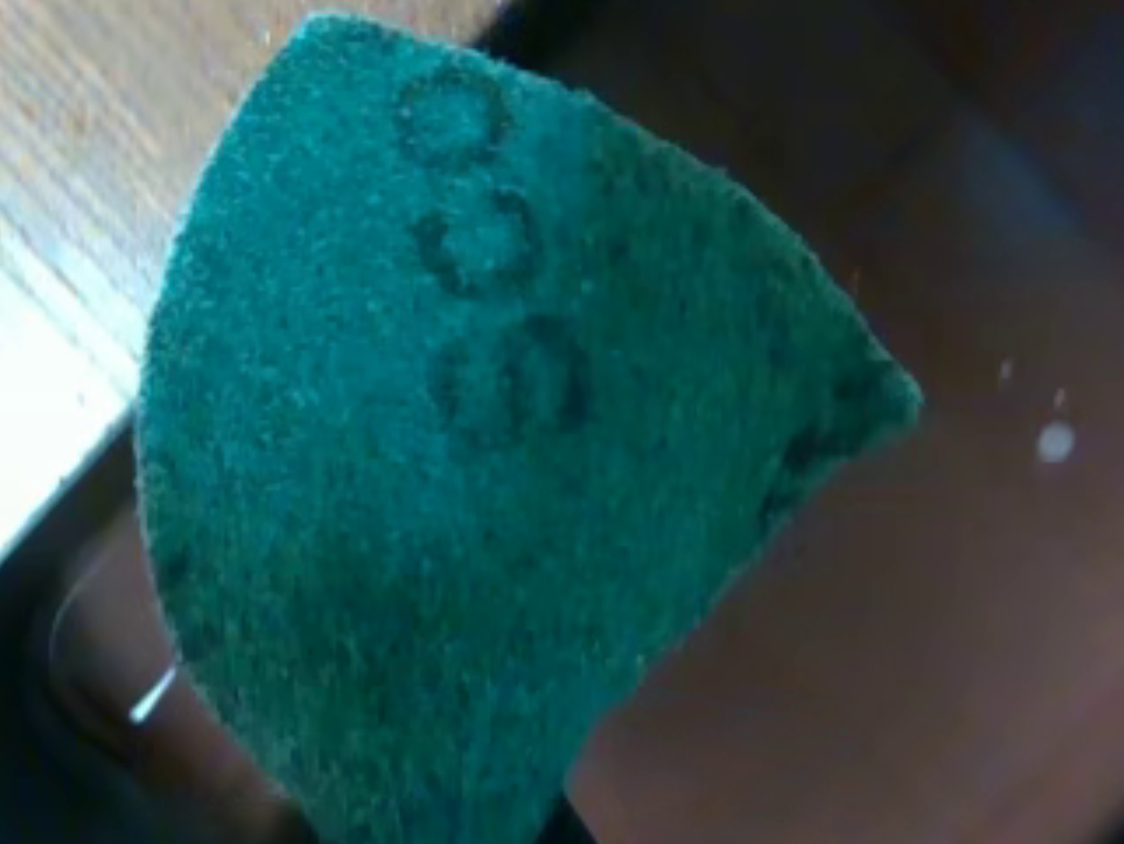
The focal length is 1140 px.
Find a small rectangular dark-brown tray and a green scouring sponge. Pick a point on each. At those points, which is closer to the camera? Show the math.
Small rectangular dark-brown tray: at (1115, 495), depth ≈ 20.1 cm
Green scouring sponge: at (484, 457), depth ≈ 7.7 cm
Comparison: 7.7 < 20.1
Closer to the camera: green scouring sponge
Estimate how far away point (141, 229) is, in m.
0.187
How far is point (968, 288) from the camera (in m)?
0.195
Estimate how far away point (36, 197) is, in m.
0.185
